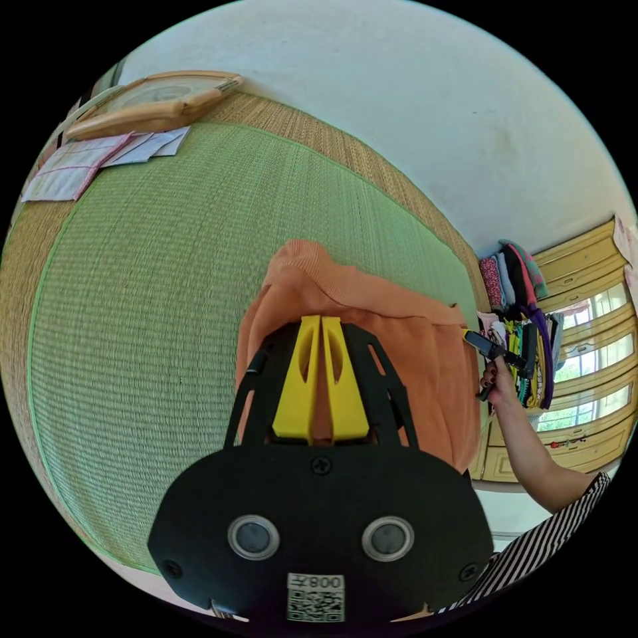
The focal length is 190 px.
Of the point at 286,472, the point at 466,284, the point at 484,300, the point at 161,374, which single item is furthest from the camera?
the point at 484,300

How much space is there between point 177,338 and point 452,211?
4.478 ft

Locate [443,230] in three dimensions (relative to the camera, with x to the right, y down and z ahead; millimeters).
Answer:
(626, -480, 758)

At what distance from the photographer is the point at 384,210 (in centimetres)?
44.3

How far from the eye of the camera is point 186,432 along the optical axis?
5.52 inches

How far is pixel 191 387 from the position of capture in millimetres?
157

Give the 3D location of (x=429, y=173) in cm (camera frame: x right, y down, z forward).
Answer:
(52.3, -72.7, 62.4)

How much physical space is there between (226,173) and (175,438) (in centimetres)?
37.4

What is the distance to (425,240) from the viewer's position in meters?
0.555

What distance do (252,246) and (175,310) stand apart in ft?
0.416

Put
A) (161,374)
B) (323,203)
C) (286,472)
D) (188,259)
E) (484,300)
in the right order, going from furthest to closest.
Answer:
(484,300), (323,203), (188,259), (161,374), (286,472)

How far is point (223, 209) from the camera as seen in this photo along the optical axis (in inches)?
8.41

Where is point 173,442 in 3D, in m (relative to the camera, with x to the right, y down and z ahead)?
(-0.149, 0.119, 0.130)

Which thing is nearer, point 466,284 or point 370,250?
point 370,250

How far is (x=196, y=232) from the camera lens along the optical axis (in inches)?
7.41

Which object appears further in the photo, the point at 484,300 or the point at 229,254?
the point at 484,300

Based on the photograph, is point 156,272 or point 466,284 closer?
point 156,272

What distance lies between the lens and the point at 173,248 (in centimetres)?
17.0

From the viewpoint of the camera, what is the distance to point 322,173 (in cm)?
34.4

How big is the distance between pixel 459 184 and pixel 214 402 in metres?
1.261

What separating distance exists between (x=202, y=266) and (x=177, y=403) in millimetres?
154

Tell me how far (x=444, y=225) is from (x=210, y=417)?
1213mm

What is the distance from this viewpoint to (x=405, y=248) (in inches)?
17.74
